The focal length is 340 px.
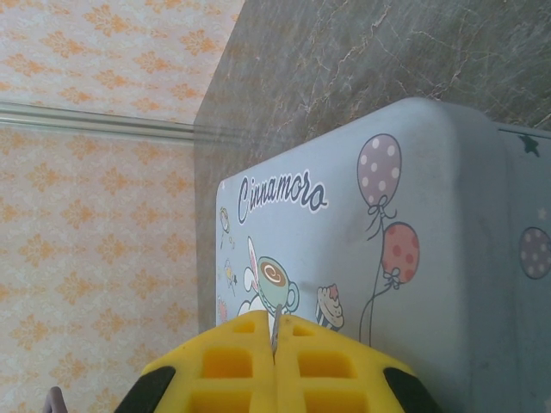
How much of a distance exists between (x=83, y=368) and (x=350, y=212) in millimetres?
697

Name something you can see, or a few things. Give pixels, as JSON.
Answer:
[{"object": "slim grey key", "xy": [276, 323]}]

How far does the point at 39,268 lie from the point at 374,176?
0.71 meters

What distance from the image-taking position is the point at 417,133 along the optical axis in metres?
0.08

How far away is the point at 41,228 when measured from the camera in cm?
62.7

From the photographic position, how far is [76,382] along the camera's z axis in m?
0.59

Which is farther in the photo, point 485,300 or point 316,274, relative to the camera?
point 316,274

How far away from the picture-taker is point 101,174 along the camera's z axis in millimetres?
692

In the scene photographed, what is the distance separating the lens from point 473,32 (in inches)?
5.45

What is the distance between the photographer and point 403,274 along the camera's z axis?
7.8 centimetres

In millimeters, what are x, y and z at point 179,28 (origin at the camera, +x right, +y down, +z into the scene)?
(-142, -250, 477)

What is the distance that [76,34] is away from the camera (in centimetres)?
47.8

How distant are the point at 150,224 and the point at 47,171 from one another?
0.715ft

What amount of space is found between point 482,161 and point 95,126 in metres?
0.76

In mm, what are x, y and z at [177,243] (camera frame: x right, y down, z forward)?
(-217, 86, 721)

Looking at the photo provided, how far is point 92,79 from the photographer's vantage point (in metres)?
0.58

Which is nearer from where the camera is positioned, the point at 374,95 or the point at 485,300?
the point at 485,300
